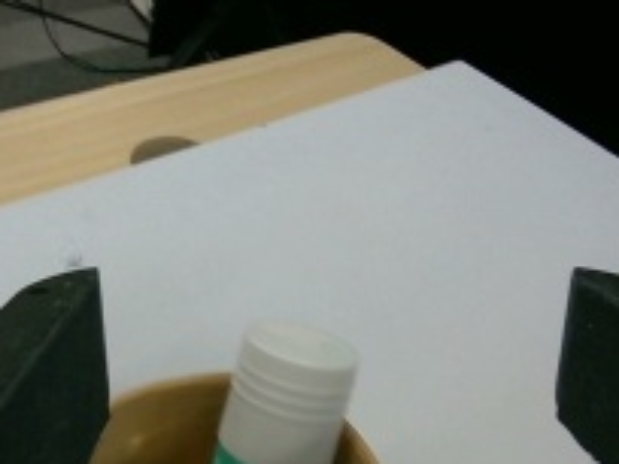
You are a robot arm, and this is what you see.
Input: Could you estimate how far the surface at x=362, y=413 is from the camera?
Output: In camera coordinates, the surface at x=362, y=413 has a depth of 25.1cm.
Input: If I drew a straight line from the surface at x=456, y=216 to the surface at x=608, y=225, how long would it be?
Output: The actual distance between the surface at x=456, y=216 and the surface at x=608, y=225 is close to 9.5cm.
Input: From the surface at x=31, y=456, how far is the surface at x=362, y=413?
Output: Measured point to point, the surface at x=31, y=456 and the surface at x=362, y=413 are 19.4cm apart.
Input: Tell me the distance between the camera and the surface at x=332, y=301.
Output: In camera coordinates, the surface at x=332, y=301 has a depth of 29.3cm.
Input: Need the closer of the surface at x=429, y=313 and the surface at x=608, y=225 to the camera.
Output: Comparing how far the surface at x=429, y=313 and the surface at x=608, y=225 are from the camera, the nearer is the surface at x=429, y=313.
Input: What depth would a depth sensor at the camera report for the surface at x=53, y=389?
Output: Relative to the camera, the surface at x=53, y=389 sits at a depth of 7.6cm.
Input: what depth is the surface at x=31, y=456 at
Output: The surface at x=31, y=456 is at a depth of 6.9cm.
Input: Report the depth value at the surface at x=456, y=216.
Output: The surface at x=456, y=216 appears at a camera distance of 36.0cm.
